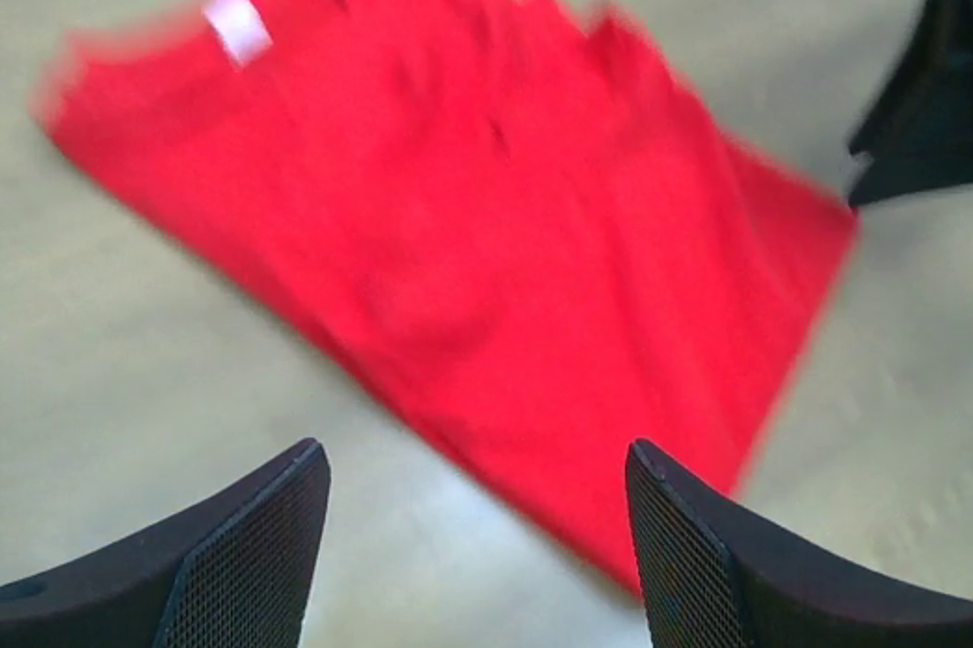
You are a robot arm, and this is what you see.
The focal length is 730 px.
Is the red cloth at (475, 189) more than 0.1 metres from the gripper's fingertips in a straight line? yep
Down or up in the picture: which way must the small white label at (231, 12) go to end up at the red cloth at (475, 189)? down
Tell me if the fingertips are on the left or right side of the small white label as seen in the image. right
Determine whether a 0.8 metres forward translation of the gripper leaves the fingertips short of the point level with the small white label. nope
